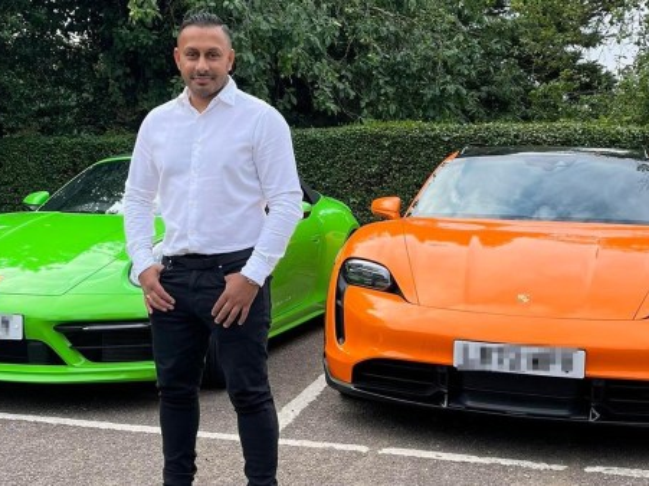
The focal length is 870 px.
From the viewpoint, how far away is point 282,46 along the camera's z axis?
28.5 feet

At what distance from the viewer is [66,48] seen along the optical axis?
412 inches

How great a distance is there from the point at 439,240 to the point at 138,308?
143cm

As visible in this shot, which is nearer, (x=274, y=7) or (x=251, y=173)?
(x=251, y=173)

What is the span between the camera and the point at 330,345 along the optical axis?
12.8 ft

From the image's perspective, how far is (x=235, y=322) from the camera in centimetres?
259

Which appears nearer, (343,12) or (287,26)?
(287,26)

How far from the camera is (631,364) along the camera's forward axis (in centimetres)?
336

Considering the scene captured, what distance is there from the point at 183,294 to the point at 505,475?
61.3 inches

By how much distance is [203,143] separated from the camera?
2.59 metres

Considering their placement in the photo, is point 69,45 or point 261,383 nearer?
point 261,383

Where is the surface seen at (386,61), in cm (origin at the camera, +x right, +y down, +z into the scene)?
(76, -224, 1077)

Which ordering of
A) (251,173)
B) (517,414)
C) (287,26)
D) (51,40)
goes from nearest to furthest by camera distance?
(251,173) → (517,414) → (287,26) → (51,40)

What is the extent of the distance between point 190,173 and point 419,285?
144 cm

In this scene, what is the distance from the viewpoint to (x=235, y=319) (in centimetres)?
257

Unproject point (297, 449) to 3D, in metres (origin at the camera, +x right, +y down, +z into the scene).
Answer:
(-0.11, 0.87, 3.67)

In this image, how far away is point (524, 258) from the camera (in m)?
3.77

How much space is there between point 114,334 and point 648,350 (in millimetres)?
2317

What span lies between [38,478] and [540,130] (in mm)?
5766

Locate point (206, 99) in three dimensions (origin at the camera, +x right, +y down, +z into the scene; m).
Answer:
(-0.35, -0.43, 2.62)

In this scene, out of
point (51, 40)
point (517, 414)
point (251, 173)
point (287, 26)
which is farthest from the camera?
point (51, 40)

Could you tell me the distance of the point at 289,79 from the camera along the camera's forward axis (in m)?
9.71

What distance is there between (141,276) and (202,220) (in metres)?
0.28
